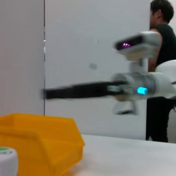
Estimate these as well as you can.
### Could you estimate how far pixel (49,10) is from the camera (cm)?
88 cm

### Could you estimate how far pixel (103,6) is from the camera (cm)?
83 cm

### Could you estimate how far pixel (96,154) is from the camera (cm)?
66 cm

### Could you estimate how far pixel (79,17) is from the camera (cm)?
86 cm

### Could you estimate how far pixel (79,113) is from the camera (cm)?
89 cm

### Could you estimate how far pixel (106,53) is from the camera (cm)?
84 cm

